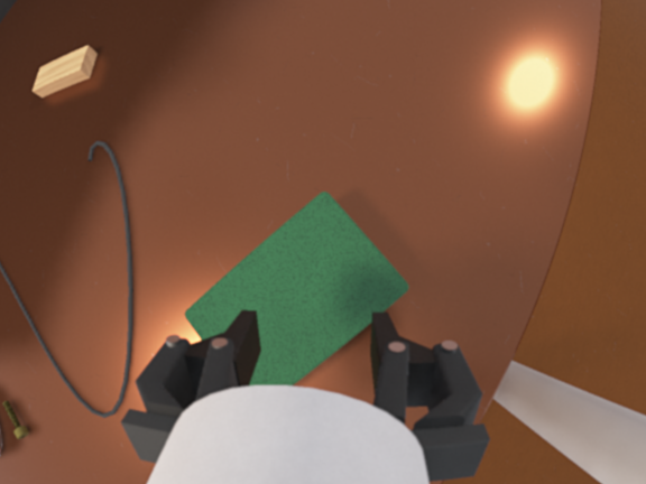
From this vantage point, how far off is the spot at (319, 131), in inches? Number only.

9.2

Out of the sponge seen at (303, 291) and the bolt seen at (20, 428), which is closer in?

sponge

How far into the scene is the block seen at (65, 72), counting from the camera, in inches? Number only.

10.2

